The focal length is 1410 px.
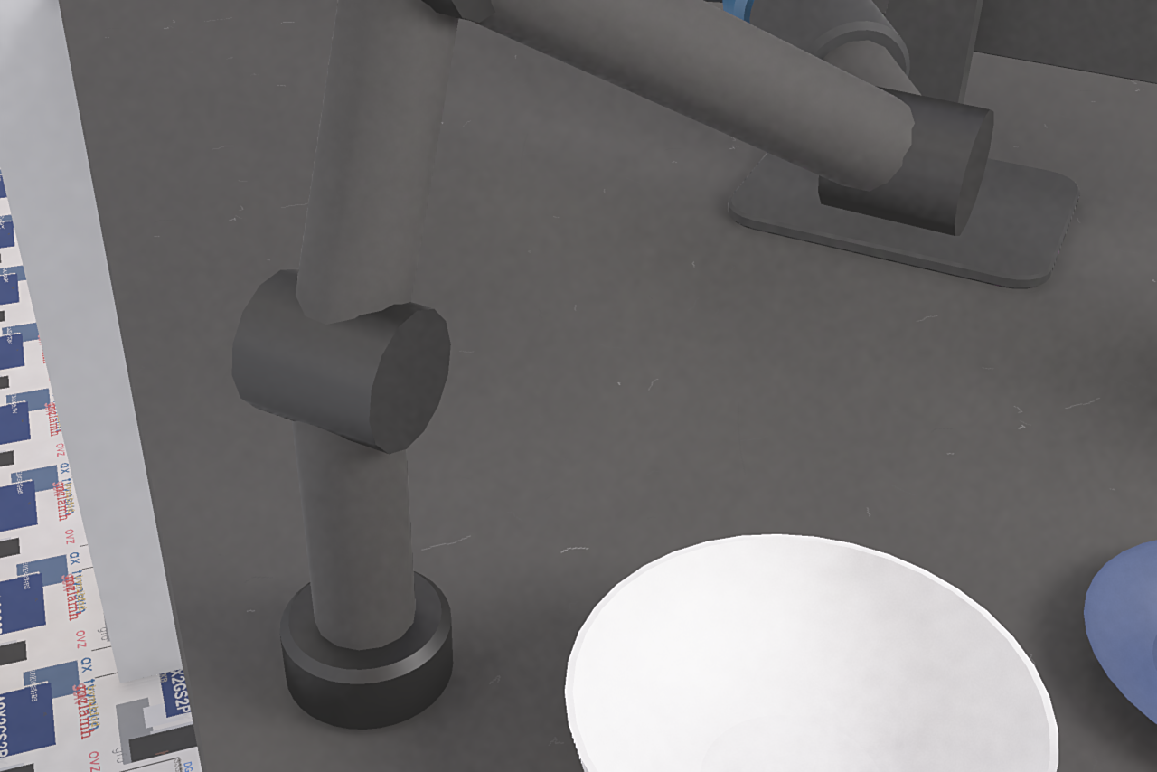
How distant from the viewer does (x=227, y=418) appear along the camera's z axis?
2.520ft

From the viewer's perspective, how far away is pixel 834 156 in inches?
22.47

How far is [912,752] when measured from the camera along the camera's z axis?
0.577 metres

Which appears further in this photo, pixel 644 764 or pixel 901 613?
pixel 901 613

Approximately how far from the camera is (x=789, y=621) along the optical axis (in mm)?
615

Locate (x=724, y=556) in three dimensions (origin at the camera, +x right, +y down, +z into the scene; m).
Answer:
(0.063, 0.074, 0.608)

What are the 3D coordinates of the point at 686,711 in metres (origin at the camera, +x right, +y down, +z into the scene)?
(0.045, 0.137, 0.592)

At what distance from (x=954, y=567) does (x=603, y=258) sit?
13.30 inches

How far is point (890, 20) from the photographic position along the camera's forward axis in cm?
89.8

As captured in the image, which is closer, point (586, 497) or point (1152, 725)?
point (1152, 725)

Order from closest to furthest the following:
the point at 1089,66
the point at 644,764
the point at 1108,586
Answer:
1. the point at 644,764
2. the point at 1108,586
3. the point at 1089,66

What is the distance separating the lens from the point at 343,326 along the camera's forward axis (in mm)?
497

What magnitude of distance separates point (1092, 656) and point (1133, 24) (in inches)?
16.79

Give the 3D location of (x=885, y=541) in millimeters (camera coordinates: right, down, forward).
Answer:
(152, 77, 696)

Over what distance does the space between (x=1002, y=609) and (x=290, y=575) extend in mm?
335

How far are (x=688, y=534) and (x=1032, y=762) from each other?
0.216 m

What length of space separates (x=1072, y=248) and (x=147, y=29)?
79.8 cm

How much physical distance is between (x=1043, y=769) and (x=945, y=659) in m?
0.079

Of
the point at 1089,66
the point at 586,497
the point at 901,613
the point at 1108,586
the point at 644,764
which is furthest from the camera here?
the point at 1089,66

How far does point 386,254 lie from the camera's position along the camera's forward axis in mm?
495

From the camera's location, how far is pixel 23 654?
1.871m

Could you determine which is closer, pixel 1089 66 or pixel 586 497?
pixel 586 497

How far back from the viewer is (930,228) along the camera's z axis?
0.598 m
